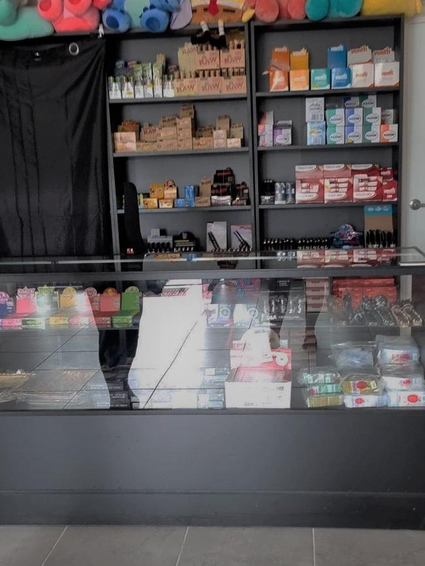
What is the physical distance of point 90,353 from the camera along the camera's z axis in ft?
7.98

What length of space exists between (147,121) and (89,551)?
3075 mm

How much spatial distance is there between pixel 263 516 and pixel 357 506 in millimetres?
336

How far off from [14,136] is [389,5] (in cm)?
253

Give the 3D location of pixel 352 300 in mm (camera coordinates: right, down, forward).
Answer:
(502, 65, 2236)

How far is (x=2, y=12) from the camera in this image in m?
3.78

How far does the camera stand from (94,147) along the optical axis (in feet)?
13.5

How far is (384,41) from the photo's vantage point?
13.6 feet

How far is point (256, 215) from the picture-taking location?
4184 millimetres

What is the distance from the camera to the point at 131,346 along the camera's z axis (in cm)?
239

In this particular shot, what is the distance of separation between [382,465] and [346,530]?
28 cm

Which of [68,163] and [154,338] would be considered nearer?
[154,338]

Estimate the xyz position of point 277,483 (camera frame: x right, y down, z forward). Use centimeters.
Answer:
(23, 72, 222)

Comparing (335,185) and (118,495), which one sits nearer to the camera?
(118,495)

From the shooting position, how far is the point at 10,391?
2369 millimetres

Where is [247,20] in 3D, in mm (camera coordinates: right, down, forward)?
(217, -1626, 3855)

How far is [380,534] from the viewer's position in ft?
7.17

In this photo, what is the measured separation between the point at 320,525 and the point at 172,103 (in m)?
3.07

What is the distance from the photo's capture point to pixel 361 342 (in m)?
2.35

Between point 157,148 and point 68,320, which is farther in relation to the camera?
point 157,148

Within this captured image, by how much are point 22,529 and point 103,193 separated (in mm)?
2404
